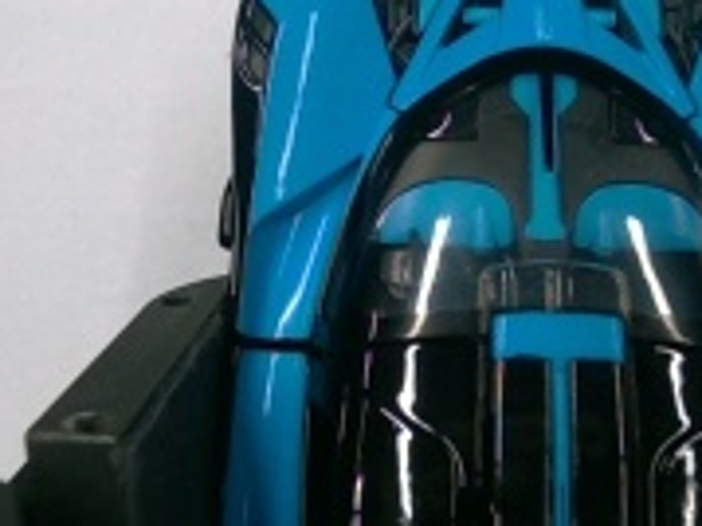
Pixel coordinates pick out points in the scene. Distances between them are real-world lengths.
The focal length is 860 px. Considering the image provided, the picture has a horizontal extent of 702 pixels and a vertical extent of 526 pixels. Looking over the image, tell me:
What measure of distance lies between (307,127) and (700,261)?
0.129 ft

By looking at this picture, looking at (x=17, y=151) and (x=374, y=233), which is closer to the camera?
(x=374, y=233)

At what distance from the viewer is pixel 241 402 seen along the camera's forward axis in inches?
3.20

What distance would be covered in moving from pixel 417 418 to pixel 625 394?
0.02m

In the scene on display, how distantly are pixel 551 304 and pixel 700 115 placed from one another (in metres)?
0.02

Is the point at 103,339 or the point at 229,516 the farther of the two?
the point at 103,339

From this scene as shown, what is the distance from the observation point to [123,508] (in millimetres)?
65

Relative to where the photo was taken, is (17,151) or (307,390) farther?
(17,151)

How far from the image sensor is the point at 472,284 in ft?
0.26

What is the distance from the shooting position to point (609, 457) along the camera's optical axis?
0.07 meters

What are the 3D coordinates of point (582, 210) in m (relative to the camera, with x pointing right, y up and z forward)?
(0.022, 0.005, 0.079)

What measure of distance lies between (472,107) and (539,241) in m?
0.01

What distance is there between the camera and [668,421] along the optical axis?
0.07m

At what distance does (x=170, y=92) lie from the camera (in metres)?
0.15

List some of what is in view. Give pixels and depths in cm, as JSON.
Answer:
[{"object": "car", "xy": [535, 284], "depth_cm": 7.6}]

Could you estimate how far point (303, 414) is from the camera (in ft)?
0.26

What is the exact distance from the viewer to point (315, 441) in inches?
3.16

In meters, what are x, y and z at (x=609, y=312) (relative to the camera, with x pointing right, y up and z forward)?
(0.023, -0.004, 0.075)
